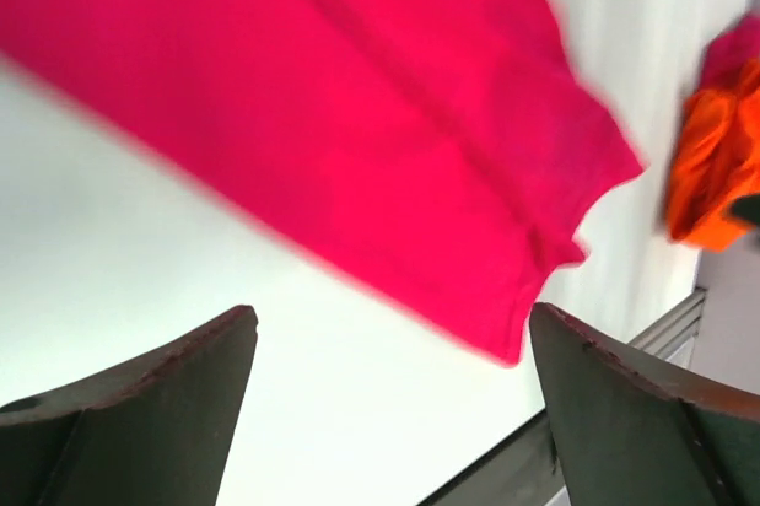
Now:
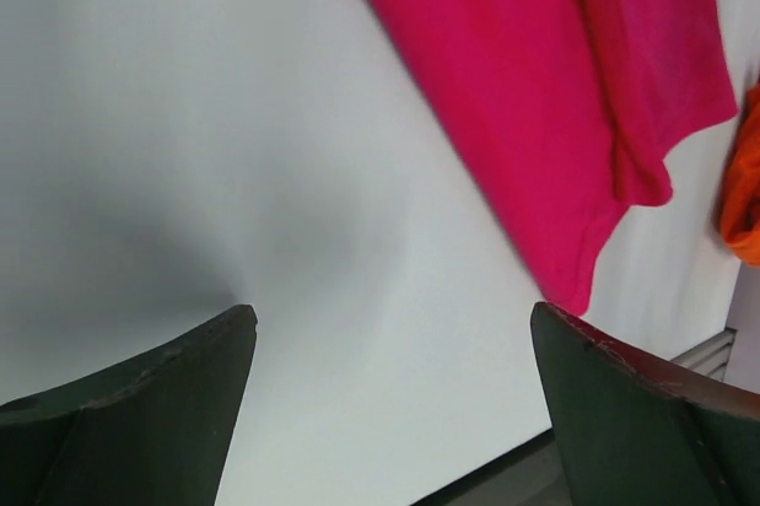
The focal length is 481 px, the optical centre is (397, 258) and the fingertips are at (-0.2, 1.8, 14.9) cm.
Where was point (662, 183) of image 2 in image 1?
[576, 253]
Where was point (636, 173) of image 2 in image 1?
[553, 248]
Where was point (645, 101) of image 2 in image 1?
[549, 199]
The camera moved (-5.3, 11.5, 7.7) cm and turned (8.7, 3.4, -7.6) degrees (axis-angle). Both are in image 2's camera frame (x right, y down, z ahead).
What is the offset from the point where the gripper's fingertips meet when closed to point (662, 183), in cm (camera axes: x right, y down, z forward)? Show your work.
Match in image 1: (576, 253)
Lens distortion: small
Without the rotation = (576, 253) rotated by (-8.7, -3.4, 7.6) degrees = (541, 348)
Disparity in y = 348 - 183 = 165 px
Pixels from centre = 348 - 258 = 90 px
Depth = (focal length * move down - pixels from centre * move ahead) / disparity = (481 * 11.5 - 90 * 7.7) / 165 = (5531.5 - 693) / 165 = 4838.5 / 165 = 29.3 cm
Right of the camera: about 16.3 cm
Down from the camera: about -4.6 cm
From the fingertips = (right, down, depth) - fingertips = (16.3, -4.6, 29.3) - (-0.2, 1.8, 14.9) = (16.5, -6.4, 14.4) cm
Between the fingers? no
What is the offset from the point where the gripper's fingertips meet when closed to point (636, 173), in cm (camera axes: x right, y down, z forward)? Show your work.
Match in image 1: (553, 248)
Lens distortion: small
Without the rotation = (553, 248) rotated by (-8.7, -3.4, 7.6) degrees = (519, 340)
Disparity in y = 340 - 173 = 167 px
Pixels from centre = 340 - 258 = 82 px
Depth = (focal length * move down - pixels from centre * move ahead) / disparity = (481 * 11.5 - 82 * 7.7) / 167 = (5531.5 - 631.4) / 167 = 4900.1 / 167 = 29.3 cm
Right of the camera = (x - centre x) * depth / focal length = (636 - 397) * 29.3 / 481 = 14.6 cm
Down from the camera = (y - centre y) * depth / focal length = (173 - 258) * 29.3 / 481 = -5.2 cm
From the fingertips = (right, down, depth) - fingertips = (14.6, -5.2, 29.3) - (-0.2, 1.8, 14.9) = (14.8, -7.0, 14.4) cm
Between the fingers? no
